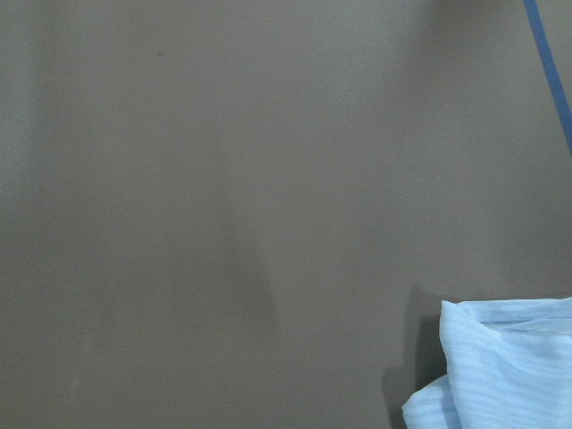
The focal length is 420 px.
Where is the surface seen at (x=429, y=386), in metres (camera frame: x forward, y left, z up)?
(0.232, -0.080, -0.095)

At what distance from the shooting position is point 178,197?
258mm

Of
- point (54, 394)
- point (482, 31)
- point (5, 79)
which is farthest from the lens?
point (482, 31)

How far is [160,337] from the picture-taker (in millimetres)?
237

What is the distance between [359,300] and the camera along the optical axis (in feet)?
0.825

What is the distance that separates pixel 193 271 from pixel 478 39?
263 mm

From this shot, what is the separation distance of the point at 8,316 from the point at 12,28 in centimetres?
19.2

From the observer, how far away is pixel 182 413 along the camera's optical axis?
22.8cm

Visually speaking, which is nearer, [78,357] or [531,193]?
[78,357]

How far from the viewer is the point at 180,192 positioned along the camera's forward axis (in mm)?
259

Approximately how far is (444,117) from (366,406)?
195 mm

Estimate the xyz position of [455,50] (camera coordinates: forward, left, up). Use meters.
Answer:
(0.302, -0.123, 0.121)

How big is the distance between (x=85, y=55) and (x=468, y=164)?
26.7 cm

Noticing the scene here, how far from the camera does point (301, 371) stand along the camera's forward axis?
0.238 meters

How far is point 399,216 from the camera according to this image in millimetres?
267

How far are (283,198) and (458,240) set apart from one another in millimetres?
115

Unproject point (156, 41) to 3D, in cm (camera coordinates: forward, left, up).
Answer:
(28.5, 8.9, 12.0)

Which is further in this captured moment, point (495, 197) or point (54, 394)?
point (495, 197)

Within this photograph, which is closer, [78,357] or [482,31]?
[78,357]

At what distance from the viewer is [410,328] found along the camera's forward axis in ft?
0.821

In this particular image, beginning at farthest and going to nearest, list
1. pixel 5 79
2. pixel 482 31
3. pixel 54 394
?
pixel 482 31
pixel 5 79
pixel 54 394

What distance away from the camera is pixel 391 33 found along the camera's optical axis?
0.990ft

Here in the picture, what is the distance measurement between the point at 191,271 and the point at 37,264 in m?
0.089
